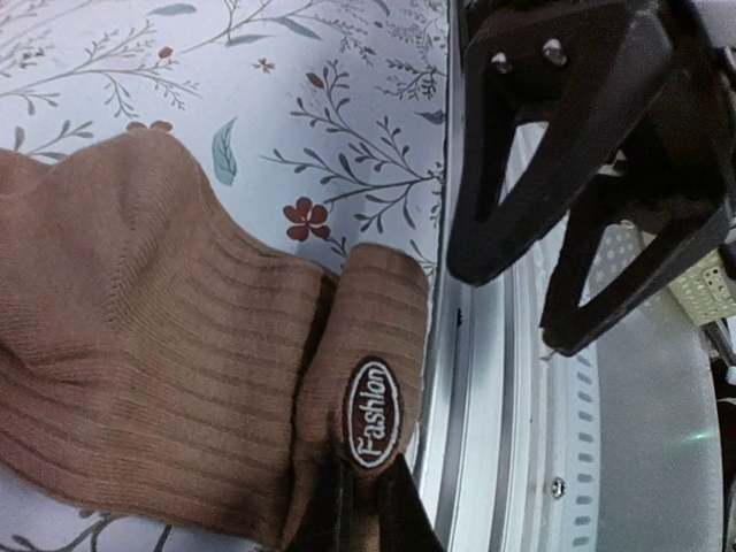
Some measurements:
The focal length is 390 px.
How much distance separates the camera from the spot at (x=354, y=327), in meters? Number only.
0.10

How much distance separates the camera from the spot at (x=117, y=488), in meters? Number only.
0.07

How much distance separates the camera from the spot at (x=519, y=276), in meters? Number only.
0.19

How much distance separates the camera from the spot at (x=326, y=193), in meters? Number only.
0.14

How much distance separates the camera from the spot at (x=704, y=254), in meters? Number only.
0.10

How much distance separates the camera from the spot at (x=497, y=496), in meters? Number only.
0.13

